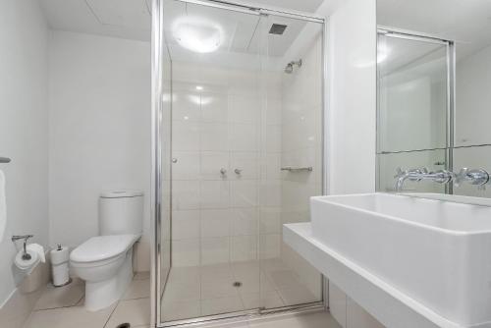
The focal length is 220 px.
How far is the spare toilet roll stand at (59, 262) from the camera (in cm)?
175.2
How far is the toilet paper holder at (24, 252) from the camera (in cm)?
131.4
